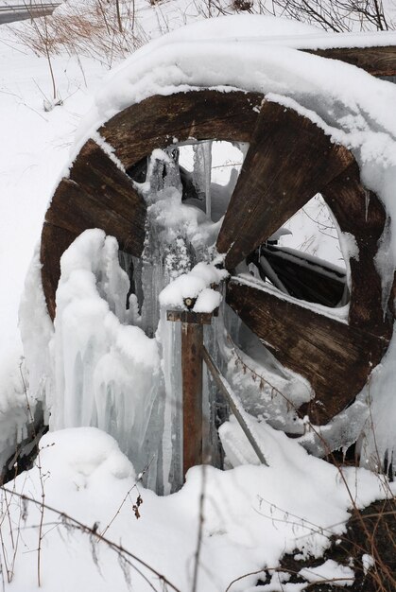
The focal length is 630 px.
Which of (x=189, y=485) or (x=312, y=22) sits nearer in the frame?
(x=189, y=485)

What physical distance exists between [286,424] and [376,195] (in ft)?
3.77

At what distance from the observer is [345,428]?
289 centimetres

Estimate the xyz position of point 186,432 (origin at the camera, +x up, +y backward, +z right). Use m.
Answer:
(-0.61, -2.79, -0.05)

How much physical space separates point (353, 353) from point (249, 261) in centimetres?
115

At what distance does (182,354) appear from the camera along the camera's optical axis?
108 inches

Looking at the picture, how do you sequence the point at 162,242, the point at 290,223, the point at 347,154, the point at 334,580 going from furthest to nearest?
the point at 290,223
the point at 162,242
the point at 347,154
the point at 334,580

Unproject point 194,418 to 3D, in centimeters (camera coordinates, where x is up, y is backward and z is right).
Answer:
(-54, -278, -2)

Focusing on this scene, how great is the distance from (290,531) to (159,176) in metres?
1.63

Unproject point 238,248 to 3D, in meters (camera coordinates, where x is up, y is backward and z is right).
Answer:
(0.22, -2.84, 0.18)

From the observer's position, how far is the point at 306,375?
2.91 meters

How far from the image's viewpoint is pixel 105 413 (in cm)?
282

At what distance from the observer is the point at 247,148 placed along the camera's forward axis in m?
2.74

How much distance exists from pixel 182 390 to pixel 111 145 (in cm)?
117

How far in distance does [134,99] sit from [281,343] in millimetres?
1285

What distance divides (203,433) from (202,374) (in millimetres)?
268

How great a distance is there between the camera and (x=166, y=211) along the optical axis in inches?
115

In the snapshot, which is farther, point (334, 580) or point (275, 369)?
point (275, 369)

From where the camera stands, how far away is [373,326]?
8.87 ft

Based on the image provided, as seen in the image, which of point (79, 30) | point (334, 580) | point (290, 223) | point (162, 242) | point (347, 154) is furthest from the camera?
point (79, 30)

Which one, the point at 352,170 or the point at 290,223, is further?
the point at 290,223

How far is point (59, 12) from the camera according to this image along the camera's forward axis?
8.37 m

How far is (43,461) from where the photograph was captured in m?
2.73
